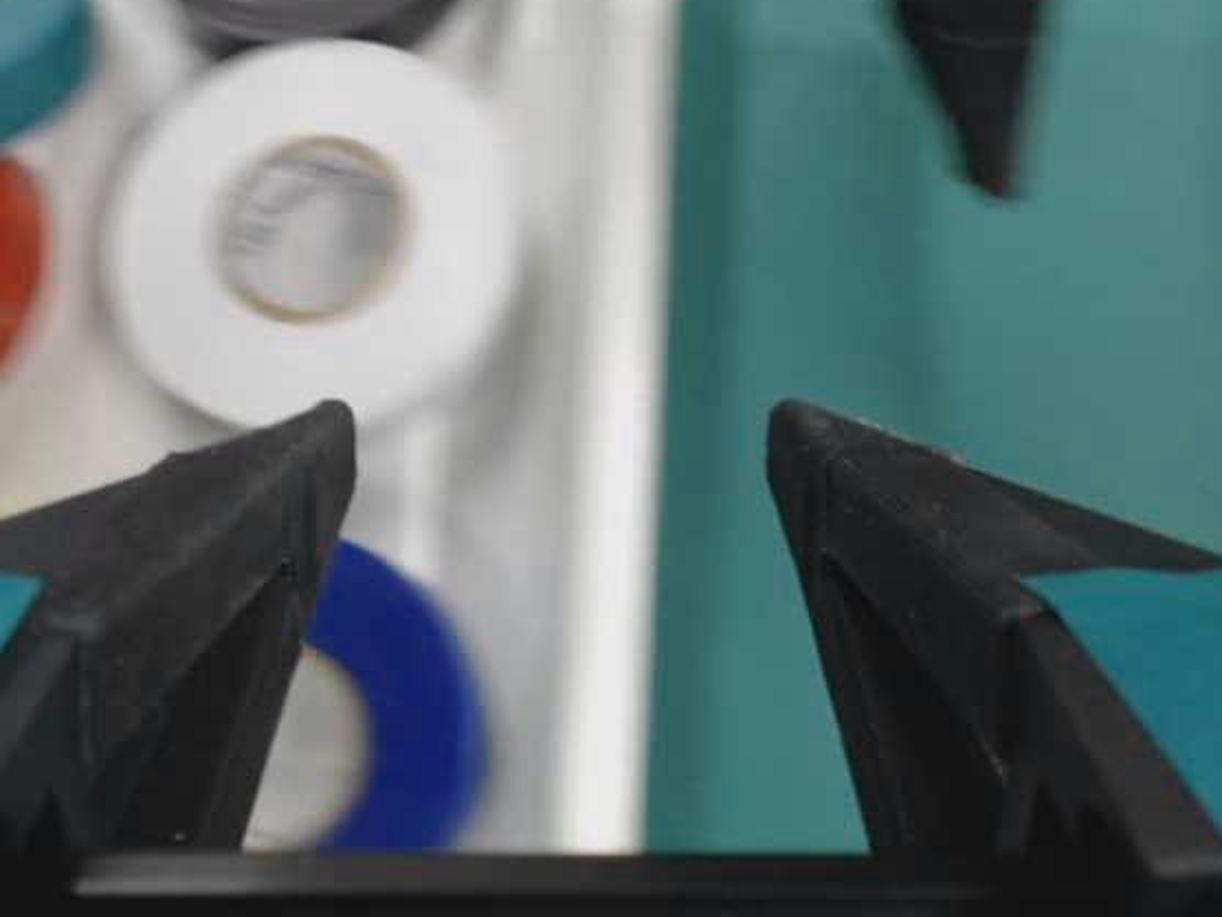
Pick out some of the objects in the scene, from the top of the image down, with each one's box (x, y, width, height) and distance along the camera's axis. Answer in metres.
1. white tape roll: [105, 42, 414, 385]; 0.272 m
2. blue tape roll: [308, 541, 178, 310]; 0.232 m

